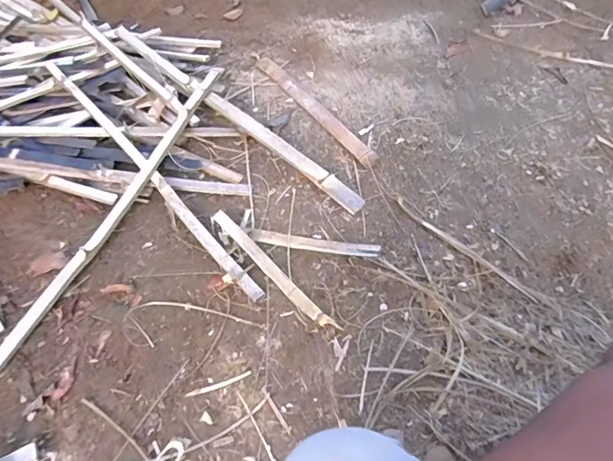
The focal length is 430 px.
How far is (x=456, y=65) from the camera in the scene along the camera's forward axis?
1.268m

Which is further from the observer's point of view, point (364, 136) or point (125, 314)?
point (364, 136)

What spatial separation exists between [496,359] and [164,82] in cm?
101.9

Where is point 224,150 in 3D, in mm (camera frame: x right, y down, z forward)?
(-211, -203, 1111)

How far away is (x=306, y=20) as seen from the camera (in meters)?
1.476

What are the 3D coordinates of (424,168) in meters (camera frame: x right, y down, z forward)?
(0.283, -0.149, 1.046)

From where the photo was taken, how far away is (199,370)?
0.783 m

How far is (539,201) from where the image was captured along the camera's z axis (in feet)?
3.140

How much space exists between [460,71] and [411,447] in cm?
102.0

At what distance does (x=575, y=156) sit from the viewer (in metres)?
1.041

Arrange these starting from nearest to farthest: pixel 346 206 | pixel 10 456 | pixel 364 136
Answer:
pixel 10 456 < pixel 346 206 < pixel 364 136

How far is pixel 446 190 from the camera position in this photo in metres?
1.000

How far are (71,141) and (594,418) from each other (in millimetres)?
1147

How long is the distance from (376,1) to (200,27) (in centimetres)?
62.0

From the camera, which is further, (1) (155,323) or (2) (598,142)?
(2) (598,142)

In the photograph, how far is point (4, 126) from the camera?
1.059 m

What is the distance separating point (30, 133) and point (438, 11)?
1294mm

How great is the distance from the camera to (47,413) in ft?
2.456

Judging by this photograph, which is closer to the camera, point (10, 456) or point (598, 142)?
point (10, 456)

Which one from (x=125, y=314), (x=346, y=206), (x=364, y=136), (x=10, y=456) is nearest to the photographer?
(x=10, y=456)

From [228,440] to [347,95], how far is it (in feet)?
2.975

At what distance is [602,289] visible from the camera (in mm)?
822

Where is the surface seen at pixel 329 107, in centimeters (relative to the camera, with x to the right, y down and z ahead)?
(6.2, -33.3, 117.9)
